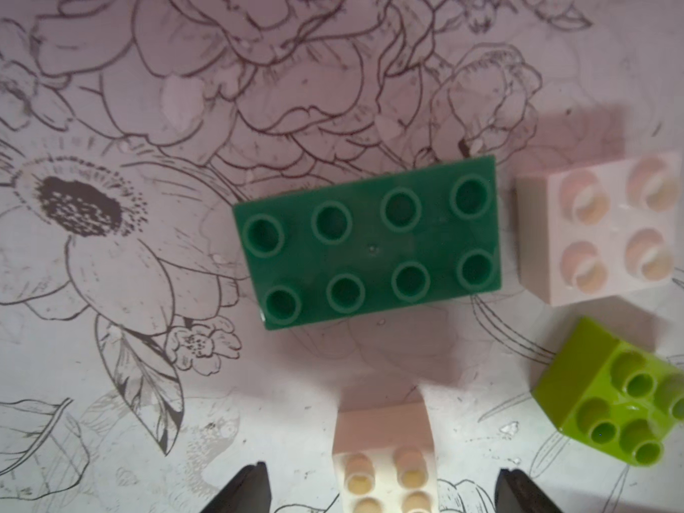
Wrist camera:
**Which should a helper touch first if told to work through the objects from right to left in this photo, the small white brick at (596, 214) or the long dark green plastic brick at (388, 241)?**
the small white brick

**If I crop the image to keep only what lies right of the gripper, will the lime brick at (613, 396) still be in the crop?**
yes

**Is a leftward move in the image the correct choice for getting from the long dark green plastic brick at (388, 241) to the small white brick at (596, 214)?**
no

